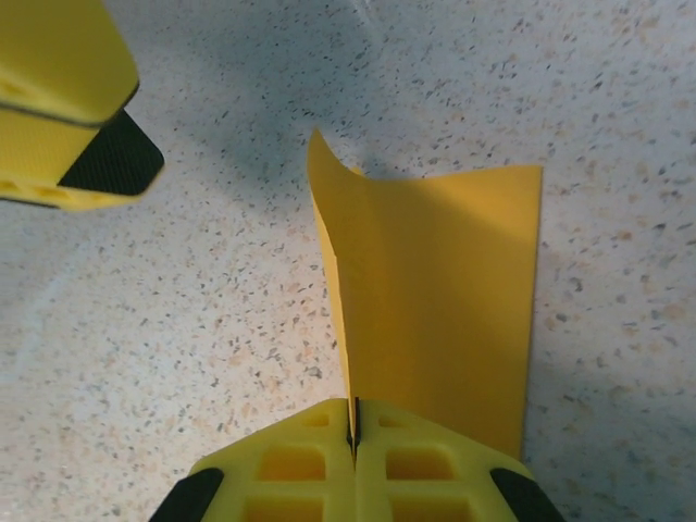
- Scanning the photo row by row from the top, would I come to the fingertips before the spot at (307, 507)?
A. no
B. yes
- B
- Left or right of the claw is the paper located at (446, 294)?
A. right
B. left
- A
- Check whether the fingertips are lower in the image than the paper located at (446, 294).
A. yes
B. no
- A
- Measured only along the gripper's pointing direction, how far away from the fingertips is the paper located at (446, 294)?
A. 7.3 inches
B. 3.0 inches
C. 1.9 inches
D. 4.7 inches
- C
